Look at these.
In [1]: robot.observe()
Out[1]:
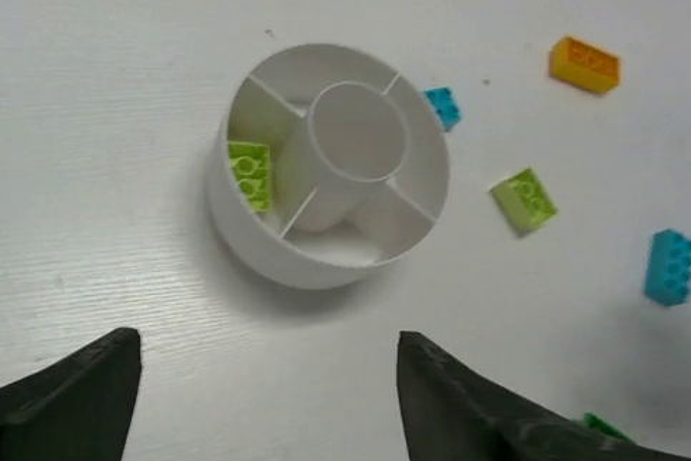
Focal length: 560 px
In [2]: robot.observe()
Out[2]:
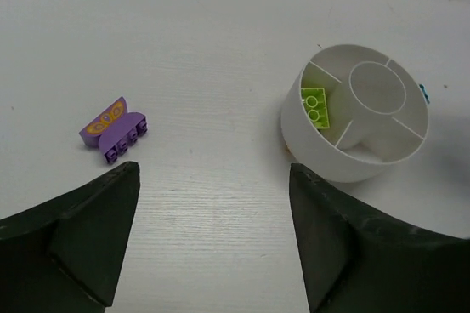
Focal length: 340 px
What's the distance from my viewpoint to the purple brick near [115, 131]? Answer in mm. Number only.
366

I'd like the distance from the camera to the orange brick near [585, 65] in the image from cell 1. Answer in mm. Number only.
530

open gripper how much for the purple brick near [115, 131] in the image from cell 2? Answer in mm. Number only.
56

